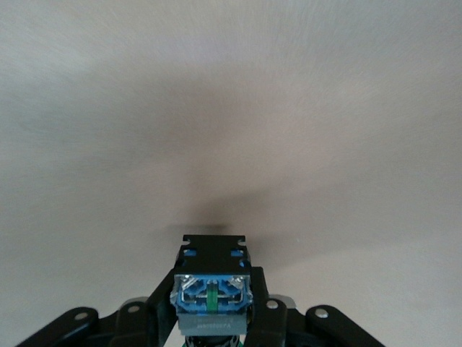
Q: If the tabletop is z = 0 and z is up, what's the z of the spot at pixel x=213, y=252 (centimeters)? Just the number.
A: 2.8
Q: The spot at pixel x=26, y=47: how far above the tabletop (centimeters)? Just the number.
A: 0.0
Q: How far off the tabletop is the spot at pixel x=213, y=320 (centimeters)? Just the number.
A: 4.7
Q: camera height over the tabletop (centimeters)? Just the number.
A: 13.2
